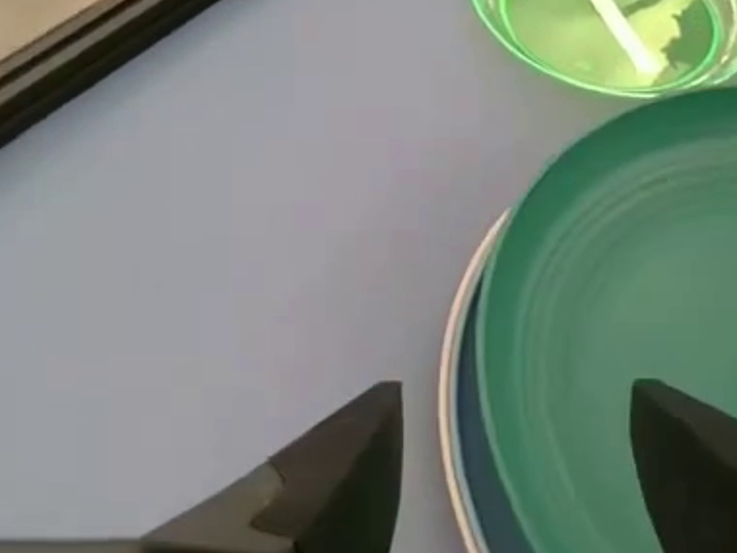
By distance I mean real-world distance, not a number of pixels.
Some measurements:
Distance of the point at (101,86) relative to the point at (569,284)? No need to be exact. 9 in
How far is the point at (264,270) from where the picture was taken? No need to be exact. 10 in
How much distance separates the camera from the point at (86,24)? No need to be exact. 13 in
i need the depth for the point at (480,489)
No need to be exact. 8 in
